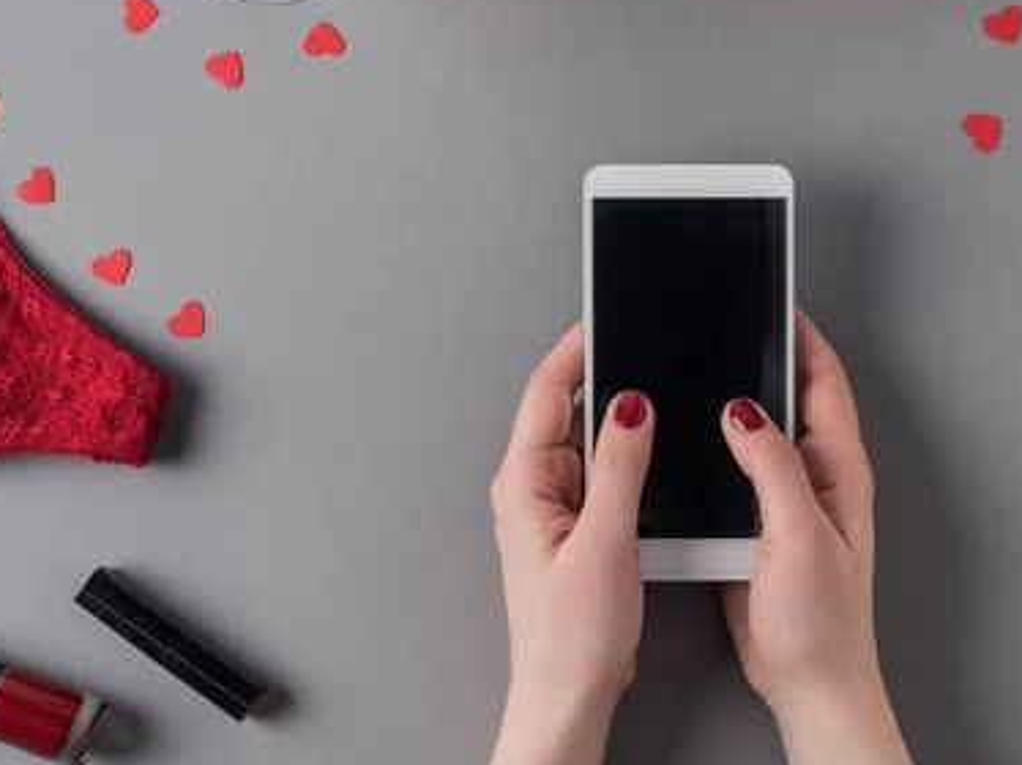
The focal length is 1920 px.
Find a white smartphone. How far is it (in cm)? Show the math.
Pixel: (692, 342)
Edge pixels: (681, 168), (698, 577)
Size in pixels = √((698 − 681)² + (577 − 168)²) = 409 px
Physical size ≈ 14.9 cm
Depth = focal length × physical size / size in pixels = 1920 × 14.9 / 409 = 69.9 cm
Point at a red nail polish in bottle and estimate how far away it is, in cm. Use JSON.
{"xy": [6, 703], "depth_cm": 69.2}
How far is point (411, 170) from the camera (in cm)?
72.0
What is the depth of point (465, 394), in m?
0.72
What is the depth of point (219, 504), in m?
0.72
